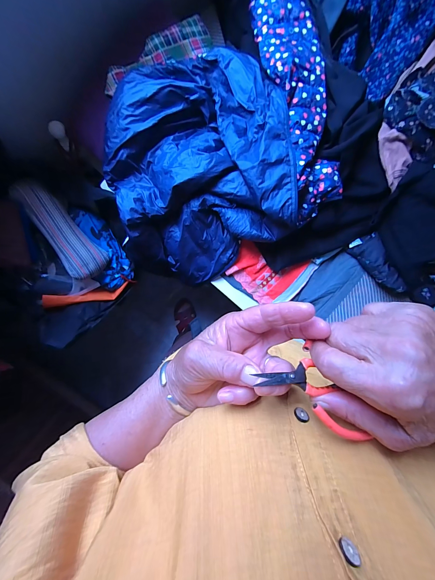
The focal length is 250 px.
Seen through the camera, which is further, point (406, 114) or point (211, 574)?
point (406, 114)

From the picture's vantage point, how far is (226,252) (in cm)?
71.8

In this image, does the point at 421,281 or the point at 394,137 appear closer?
the point at 394,137

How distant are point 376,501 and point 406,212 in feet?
2.26

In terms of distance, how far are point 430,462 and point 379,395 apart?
10.6 cm

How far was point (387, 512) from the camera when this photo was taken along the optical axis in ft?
0.54

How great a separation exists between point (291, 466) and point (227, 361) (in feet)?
0.28

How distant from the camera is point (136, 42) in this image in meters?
0.74

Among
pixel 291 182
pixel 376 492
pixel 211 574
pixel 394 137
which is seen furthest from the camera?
pixel 394 137

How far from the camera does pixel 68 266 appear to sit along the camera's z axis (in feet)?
2.35

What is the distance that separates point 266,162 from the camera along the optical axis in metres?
0.56

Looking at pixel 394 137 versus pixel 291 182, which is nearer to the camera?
pixel 291 182

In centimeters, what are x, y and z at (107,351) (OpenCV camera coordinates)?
(-58.8, 32.7, 135.3)

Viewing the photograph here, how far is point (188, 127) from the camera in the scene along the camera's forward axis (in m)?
0.63

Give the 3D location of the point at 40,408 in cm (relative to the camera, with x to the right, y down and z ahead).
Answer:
(-58.8, 39.4, 84.4)

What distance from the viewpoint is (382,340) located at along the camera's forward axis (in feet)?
0.53

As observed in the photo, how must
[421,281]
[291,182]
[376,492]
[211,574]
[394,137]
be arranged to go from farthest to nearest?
[421,281] → [394,137] → [291,182] → [376,492] → [211,574]

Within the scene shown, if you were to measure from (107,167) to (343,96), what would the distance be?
60.1 centimetres

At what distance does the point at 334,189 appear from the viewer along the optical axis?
2.012ft

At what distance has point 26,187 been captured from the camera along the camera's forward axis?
0.66 meters

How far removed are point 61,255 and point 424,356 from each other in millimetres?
812

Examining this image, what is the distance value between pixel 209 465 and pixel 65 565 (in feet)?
0.33

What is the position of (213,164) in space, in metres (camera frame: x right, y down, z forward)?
(-0.008, -0.289, 0.583)
